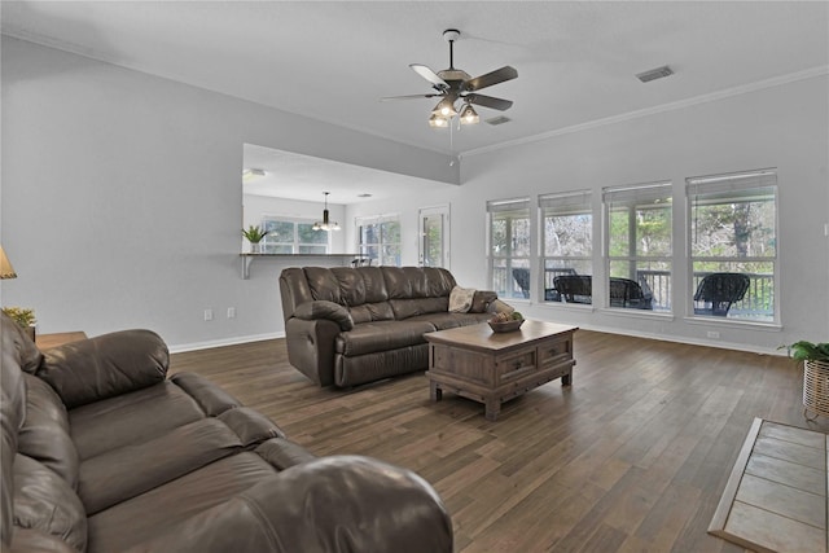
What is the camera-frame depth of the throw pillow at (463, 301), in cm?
455.1
